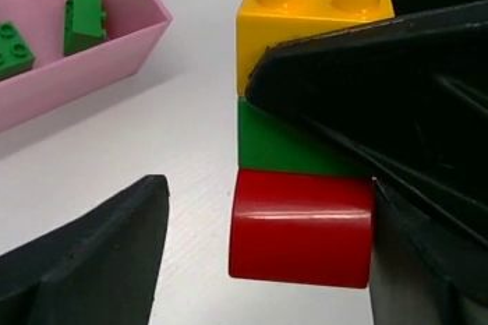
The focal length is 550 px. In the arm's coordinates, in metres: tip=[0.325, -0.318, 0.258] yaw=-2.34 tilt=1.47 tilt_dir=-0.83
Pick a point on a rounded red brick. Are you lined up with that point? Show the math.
Rounded red brick: at (301, 228)
Spot straight below the gripper: (261, 189)
Offset right in the picture: about -0.005 m, after correcting for the viewing angle (in raw pixels, the point is right of the landing spot)
Offset up in the picture: about -0.022 m
Picture right, in the arm's axes = (cos(yaw), sin(yaw)) = (cos(-2.34), sin(-2.34)) = (-0.696, -0.718)
Picture up, in the arm's axes = (-sin(yaw), cos(yaw)) = (0.718, -0.696)
Move = offset right * picture right + offset up * picture up = -0.005 * (-0.696, -0.718) + (-0.022) * (0.718, -0.696) = (-0.012, 0.019) m
Goal = tip + move = (0.325, -0.318) + (-0.012, 0.019) = (0.313, -0.299) m
Length of the move = sqrt((-0.012)^2 + 0.019^2) = 0.022 m
Lined up (within 0.02 m)? 0.022 >= 0.02, so no
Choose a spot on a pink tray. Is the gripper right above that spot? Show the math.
Pink tray: at (36, 98)
Spot straight below the gripper: (261, 189)
Offset right in the picture: about -0.057 m
Offset up in the picture: about 0.132 m
Picture right, in the arm's axes = (cos(yaw), sin(yaw)) = (cos(-2.34), sin(-2.34)) = (-0.696, -0.718)
Picture up, in the arm's axes = (-sin(yaw), cos(yaw)) = (0.718, -0.696)
Move = offset right * picture right + offset up * picture up = -0.057 * (-0.696, -0.718) + 0.132 * (0.718, -0.696) = (0.134, -0.051) m
Goal = tip + move = (0.325, -0.318) + (0.134, -0.051) = (0.459, -0.369) m
Length of the move = sqrt(0.134^2 + (-0.051)^2) = 0.143 m
Lined up (within 0.02 m)? 0.143 >= 0.02, so no
